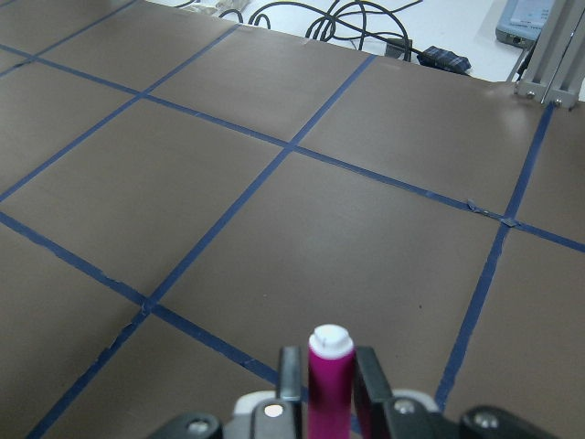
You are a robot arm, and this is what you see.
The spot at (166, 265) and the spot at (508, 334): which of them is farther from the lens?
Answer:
I think the spot at (166, 265).
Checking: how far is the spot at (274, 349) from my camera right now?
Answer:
337 mm from the camera.
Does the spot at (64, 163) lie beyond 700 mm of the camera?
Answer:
no
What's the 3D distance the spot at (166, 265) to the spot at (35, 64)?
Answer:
Approximately 482 mm.
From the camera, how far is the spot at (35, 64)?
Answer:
It's about 657 mm away.
